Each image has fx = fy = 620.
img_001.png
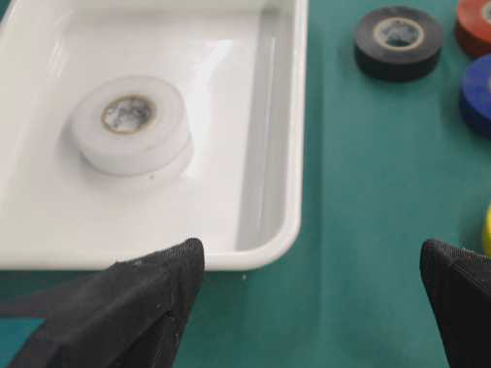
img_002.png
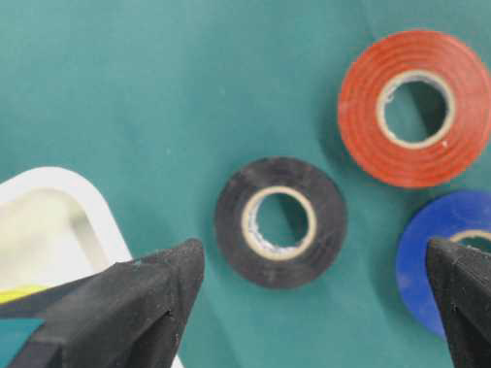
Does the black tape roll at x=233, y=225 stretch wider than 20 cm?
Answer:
no
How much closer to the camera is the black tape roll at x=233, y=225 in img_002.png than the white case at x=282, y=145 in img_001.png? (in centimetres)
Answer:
6.9 cm
